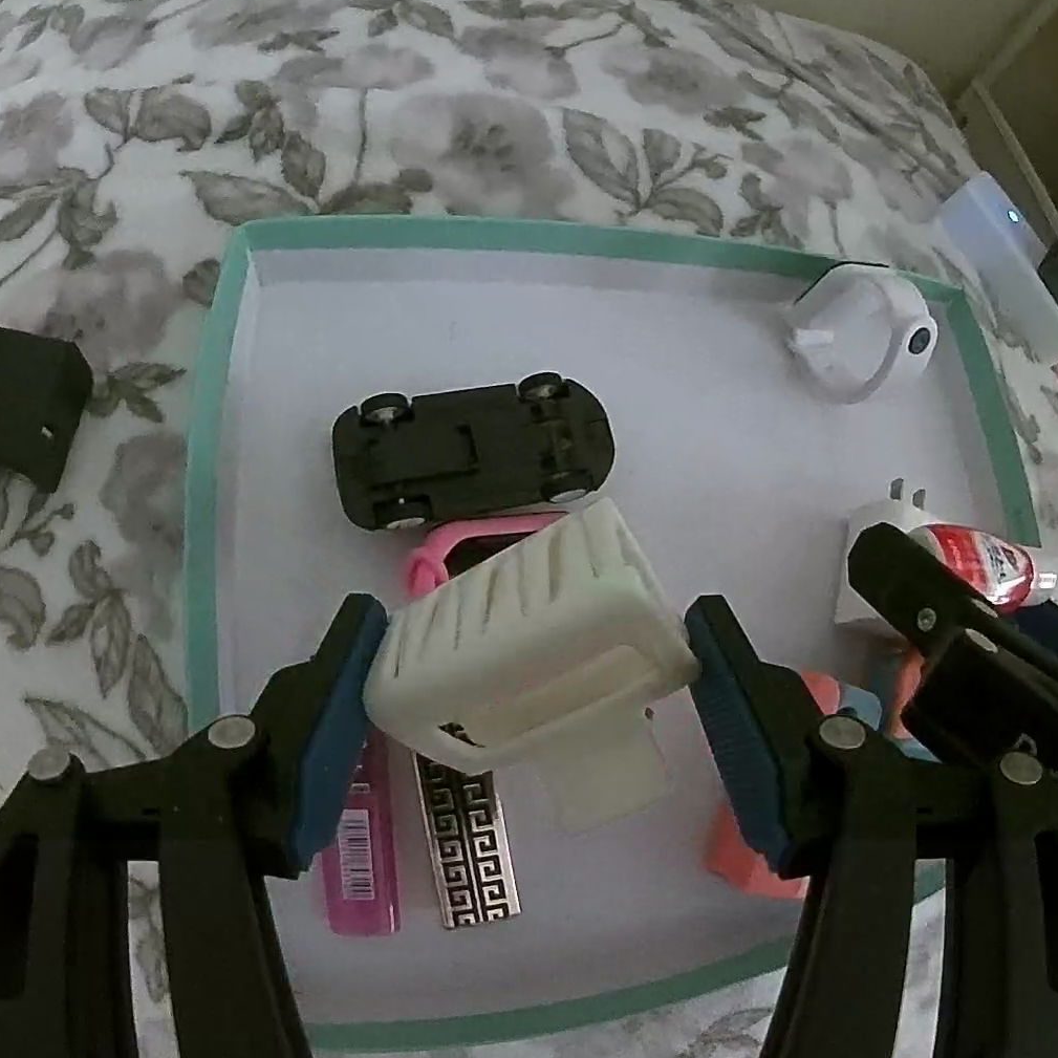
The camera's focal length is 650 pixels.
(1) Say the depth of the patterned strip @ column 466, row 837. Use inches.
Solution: The depth is 5.5 inches.
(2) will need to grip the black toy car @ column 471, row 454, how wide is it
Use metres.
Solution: It's about 0.034 metres across.
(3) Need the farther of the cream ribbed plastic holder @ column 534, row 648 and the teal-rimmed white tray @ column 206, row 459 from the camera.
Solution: The teal-rimmed white tray is the more distant one.
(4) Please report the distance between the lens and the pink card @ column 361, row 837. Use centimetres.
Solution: It's roughly 13.7 centimetres from the lens.
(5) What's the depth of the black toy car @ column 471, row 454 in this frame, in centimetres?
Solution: Close to 16.4 centimetres.
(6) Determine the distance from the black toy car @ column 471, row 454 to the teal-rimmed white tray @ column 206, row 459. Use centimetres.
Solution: About 6.9 centimetres, straight-line.
